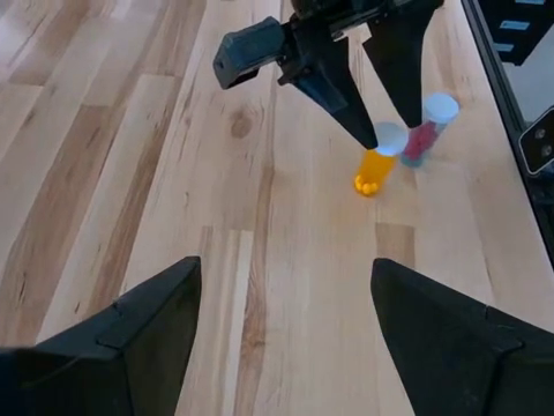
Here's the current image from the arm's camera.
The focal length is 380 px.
The camera sees the point at (362, 274) at a depth of 27.6 centimetres.
Looking through the camera, the point at (484, 78) is about 40.5 centimetres away.
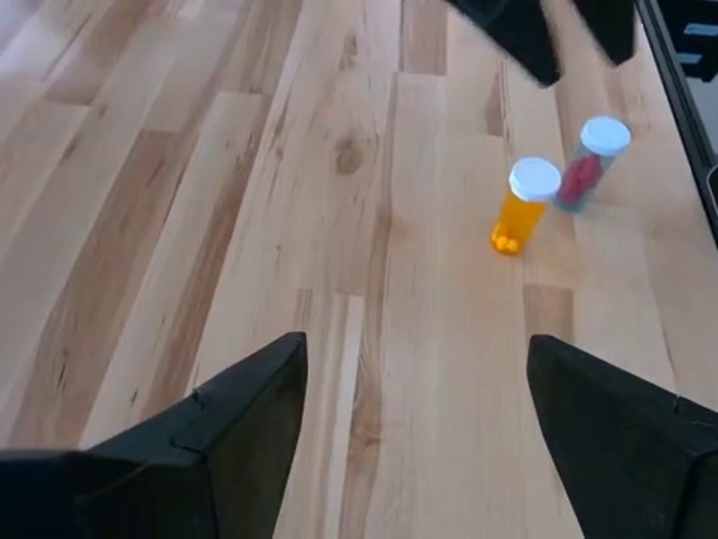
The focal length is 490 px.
The camera sees the point at (389, 110) at a depth of 37.2 centimetres.
Looking through the camera, the point at (292, 108) is about 37.2 centimetres away.
